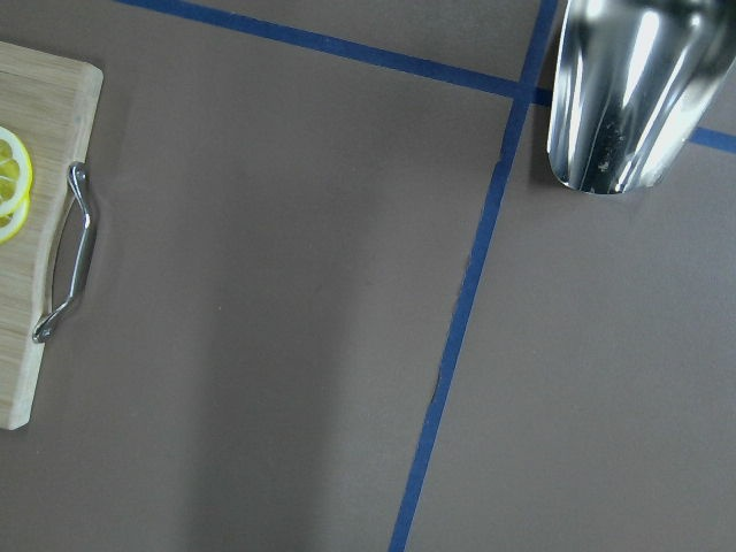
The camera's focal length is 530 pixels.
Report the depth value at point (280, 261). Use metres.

It's about 0.343 metres away.

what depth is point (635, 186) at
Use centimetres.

Somewhere near 32.1 centimetres.

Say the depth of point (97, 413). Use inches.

About 14.0 inches.

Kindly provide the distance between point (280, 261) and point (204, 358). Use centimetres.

roughly 8.2 centimetres

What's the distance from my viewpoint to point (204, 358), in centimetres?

It's 35.0 centimetres away.

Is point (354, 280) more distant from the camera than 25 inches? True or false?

false

